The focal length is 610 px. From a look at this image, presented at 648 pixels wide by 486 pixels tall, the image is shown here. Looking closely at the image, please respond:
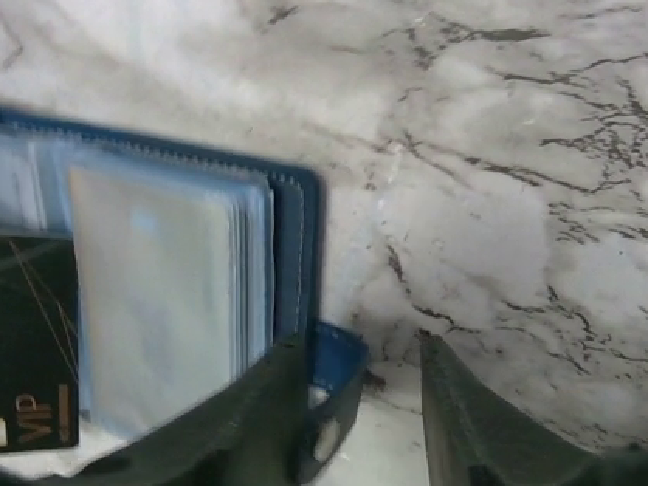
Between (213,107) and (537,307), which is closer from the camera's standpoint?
(537,307)

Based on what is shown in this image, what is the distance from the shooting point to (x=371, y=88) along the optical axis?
138 millimetres

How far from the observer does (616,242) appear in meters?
0.125

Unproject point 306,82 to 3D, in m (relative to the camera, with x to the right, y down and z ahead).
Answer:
(-0.004, -0.037, 0.145)

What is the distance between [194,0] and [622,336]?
0.127 m

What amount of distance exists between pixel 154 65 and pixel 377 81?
6.1 cm

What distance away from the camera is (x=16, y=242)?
0.604 ft

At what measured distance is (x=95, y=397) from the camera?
20.4cm

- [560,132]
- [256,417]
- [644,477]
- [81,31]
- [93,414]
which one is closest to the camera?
[644,477]

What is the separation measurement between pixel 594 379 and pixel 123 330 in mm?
132

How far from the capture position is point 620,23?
112 millimetres

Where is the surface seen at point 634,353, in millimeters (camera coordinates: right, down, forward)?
(71, 25, 131)

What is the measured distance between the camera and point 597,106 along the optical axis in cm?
11.8

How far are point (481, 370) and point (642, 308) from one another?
0.042 meters

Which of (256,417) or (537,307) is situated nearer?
(256,417)

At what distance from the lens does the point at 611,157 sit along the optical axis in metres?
0.120

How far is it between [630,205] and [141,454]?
103mm

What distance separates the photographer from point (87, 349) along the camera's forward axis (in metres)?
0.196

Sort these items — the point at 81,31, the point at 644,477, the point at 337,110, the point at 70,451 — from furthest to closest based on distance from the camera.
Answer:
the point at 70,451 → the point at 81,31 → the point at 337,110 → the point at 644,477

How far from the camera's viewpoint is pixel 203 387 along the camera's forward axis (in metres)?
0.178

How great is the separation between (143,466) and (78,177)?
0.383ft

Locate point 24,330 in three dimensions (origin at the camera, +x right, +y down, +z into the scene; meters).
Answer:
(-0.092, 0.027, 0.195)

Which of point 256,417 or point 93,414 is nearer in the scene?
point 256,417
